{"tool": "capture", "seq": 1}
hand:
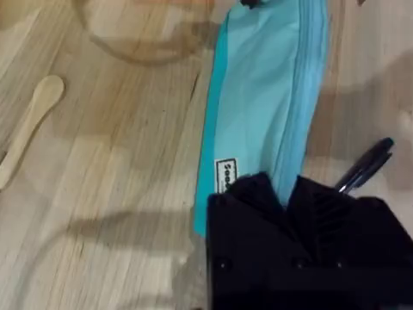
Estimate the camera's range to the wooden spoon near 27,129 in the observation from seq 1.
Roughly 277 millimeters.
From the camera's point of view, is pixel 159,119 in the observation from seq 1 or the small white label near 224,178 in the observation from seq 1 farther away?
Pixel 159,119 in the observation from seq 1, by depth.
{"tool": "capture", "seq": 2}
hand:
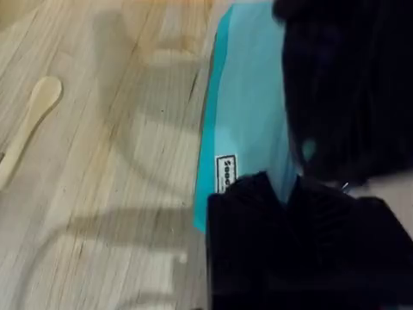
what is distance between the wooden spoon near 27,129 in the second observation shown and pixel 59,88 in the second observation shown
roughly 47 millimeters
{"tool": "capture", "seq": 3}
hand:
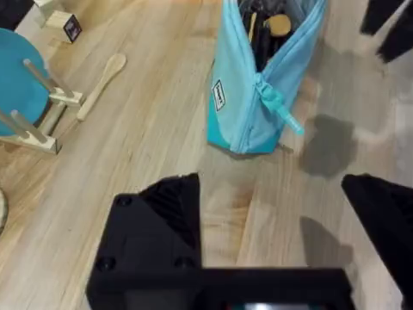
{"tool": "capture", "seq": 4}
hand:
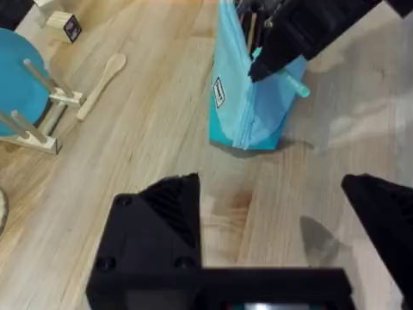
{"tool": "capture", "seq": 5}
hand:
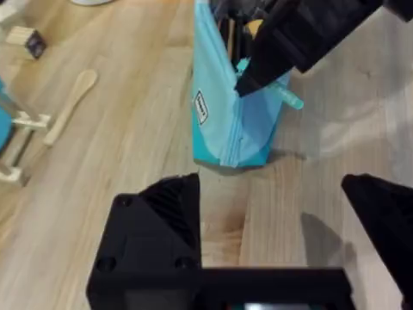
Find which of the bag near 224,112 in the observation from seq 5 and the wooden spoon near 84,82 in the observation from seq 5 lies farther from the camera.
The wooden spoon is farther.
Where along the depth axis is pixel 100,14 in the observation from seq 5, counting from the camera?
451 millimeters from the camera.
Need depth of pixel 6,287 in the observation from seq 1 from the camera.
242 millimeters.
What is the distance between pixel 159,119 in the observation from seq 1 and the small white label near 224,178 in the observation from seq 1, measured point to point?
99 millimeters or so.
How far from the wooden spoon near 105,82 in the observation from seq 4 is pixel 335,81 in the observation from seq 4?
It's about 295 millimeters.
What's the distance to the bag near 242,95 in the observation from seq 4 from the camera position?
295 millimeters or so.
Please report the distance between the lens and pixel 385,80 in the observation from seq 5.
Pixel 385,80 in the observation from seq 5 sits about 373 millimeters away.
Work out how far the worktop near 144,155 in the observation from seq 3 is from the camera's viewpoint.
About 365 millimeters from the camera.
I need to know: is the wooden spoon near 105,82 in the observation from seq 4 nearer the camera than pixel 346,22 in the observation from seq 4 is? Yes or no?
no
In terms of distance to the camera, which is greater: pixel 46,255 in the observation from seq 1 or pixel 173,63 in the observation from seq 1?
That would be pixel 173,63 in the observation from seq 1.
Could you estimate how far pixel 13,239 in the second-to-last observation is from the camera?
332 millimeters, roughly.
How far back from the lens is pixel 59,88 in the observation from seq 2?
287 millimeters or so.
